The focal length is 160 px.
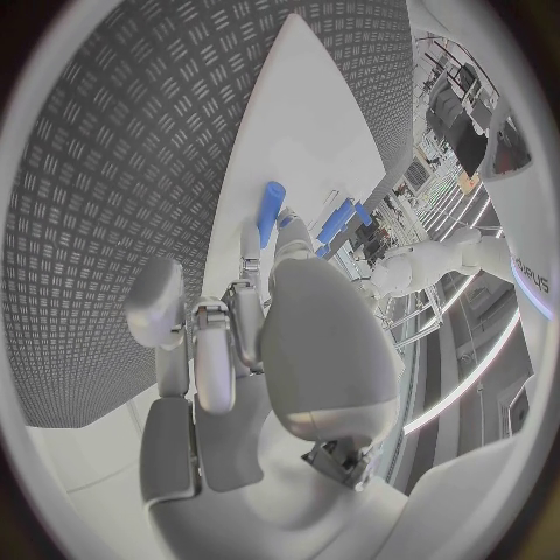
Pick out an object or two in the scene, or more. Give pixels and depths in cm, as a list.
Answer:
- peg (270,212): 10.7 cm

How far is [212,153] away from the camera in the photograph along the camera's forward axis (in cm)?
6.7

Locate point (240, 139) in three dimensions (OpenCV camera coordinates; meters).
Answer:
(-0.017, -0.057, 0.067)

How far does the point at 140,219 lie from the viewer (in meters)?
0.063

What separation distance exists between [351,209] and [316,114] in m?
0.125

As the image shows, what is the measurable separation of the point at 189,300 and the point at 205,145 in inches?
5.30

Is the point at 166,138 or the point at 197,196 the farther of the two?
the point at 197,196

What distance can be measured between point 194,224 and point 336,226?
0.175 meters

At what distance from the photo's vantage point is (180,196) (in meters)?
0.072

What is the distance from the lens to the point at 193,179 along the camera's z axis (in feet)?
0.231

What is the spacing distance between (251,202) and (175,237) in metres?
0.056

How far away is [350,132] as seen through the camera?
4.30 inches

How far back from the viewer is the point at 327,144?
0.106 m

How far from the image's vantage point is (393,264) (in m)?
0.353

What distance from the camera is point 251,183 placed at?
9.4 cm

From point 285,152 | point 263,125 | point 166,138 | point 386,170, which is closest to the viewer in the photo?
point 166,138

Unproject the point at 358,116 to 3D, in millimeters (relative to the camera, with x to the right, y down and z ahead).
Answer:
(74, -114, 97)

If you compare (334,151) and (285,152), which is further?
(334,151)
